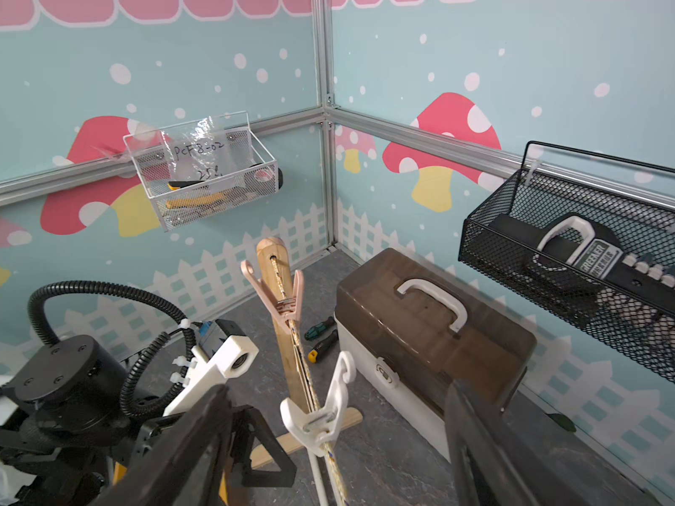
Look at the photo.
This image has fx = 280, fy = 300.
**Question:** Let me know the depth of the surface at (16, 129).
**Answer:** 0.445 metres.

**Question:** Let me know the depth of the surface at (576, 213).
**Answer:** 0.402 metres.

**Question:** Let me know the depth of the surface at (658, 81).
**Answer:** 0.337 metres.

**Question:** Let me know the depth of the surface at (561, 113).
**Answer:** 0.417 metres.

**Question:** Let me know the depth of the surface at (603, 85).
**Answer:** 0.373 metres.

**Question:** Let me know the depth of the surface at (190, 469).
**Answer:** 0.071 metres.

